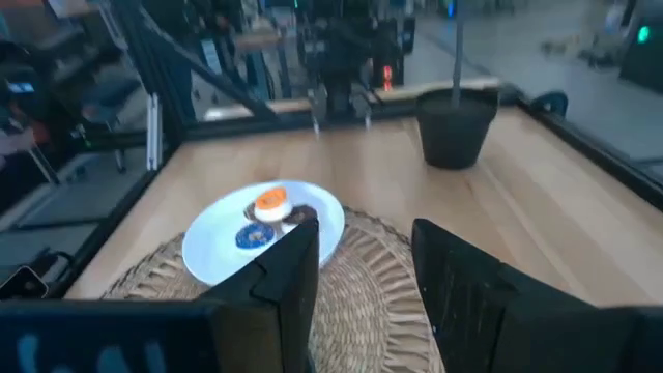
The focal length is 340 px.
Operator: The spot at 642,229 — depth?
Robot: approx. 0.4 meters
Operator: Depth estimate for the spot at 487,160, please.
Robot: approx. 0.5 meters
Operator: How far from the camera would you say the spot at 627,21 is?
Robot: approx. 3.2 meters
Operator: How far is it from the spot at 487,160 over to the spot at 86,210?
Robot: approx. 2.6 meters
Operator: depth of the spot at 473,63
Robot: approx. 3.7 meters
